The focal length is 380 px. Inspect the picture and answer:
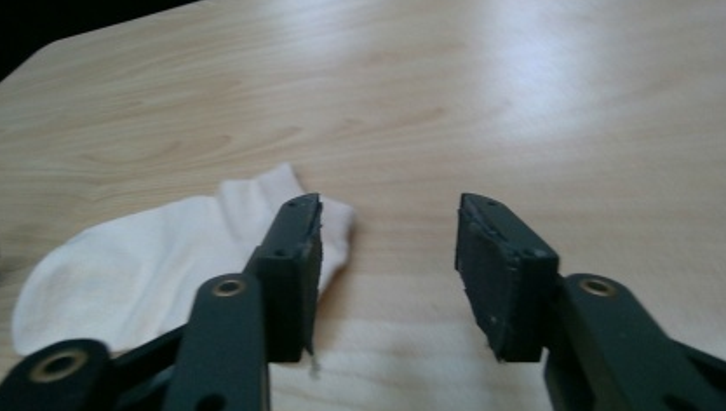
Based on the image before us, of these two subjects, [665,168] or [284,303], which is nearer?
[284,303]

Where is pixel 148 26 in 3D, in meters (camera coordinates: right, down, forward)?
(-0.248, -0.206, 0.431)

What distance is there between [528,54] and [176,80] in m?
0.27

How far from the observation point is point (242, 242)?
0.18 m

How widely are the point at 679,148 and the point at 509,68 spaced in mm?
88

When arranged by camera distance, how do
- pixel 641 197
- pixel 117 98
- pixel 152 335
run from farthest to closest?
1. pixel 117 98
2. pixel 152 335
3. pixel 641 197

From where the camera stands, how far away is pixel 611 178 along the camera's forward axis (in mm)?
146

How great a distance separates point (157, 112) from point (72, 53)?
0.28 metres

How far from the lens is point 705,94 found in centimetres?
15.7

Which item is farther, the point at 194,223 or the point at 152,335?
the point at 194,223

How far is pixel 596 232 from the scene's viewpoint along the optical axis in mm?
135

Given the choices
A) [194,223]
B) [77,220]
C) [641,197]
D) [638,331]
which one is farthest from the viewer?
[77,220]

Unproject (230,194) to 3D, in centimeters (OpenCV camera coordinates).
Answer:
(-7.3, -0.6, 20.7)

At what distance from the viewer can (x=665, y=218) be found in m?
0.13

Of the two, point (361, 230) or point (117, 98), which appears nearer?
point (361, 230)

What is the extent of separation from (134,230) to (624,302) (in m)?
0.23

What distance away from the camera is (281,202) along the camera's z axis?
7.54 inches

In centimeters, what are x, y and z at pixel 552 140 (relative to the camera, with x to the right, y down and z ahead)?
(8.3, -2.9, 16.5)

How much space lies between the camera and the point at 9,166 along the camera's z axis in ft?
1.04

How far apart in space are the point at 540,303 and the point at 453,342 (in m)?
0.06

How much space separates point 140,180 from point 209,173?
5.6 centimetres

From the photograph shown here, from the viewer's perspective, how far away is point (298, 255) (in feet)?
0.24

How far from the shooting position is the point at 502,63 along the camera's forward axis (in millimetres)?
206
